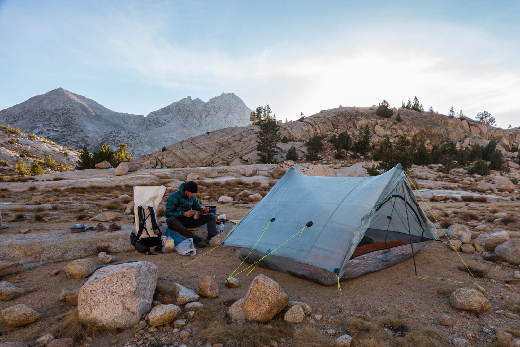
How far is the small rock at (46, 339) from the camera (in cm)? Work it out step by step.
Endpoints: (35, 345), (52, 334)
Actual span ≈ 23.0 cm
Span in the image = √((52 − 35)² + (345 − 334)²) = 20 px
Focal length ≈ 250 px
Distance from the camera = focal length × actual span / span in the image = 250 × 23.0 / 20 = 287.5 cm
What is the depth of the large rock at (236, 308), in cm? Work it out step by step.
Endpoints: (236, 300), (236, 321)
Actual span ≈ 29.4 cm
Span in the image = 321 − 300 = 21 px
Distance from the camera = focal length × actual span / span in the image = 250 × 29.4 / 21 = 350.0 cm
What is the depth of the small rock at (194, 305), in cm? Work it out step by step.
Endpoints: (184, 308), (203, 304)
Actual span ≈ 28.1 cm
Span in the image = √((203 − 184)² + (308 − 304)²) = 19 px
Distance from the camera = focal length × actual span / span in the image = 250 × 28.1 / 19 = 369.7 cm
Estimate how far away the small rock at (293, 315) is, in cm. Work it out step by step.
Endpoints: (284, 315), (305, 315)
Actual span ≈ 29.2 cm
Span in the image = 305 − 284 = 21 px
Distance from the camera = focal length × actual span / span in the image = 250 × 29.2 / 21 = 347.6 cm
